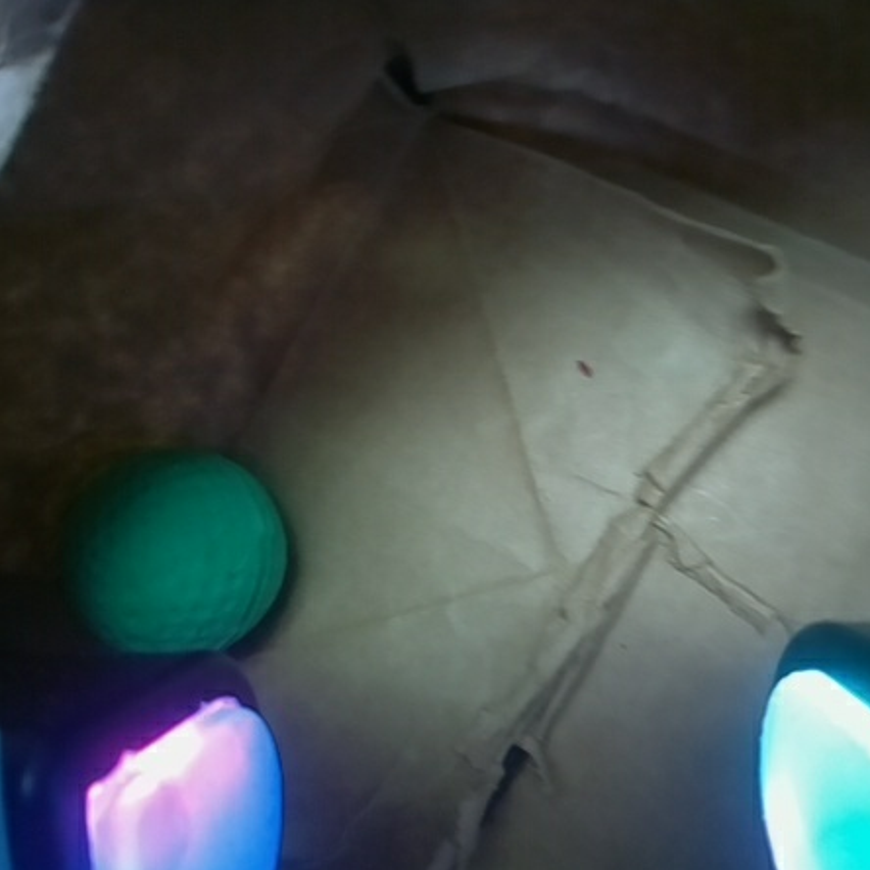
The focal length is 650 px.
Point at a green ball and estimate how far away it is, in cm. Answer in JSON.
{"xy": [175, 543], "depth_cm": 11.0}
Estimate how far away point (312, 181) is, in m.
0.132
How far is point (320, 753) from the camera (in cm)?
12.8
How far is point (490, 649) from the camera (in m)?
0.124
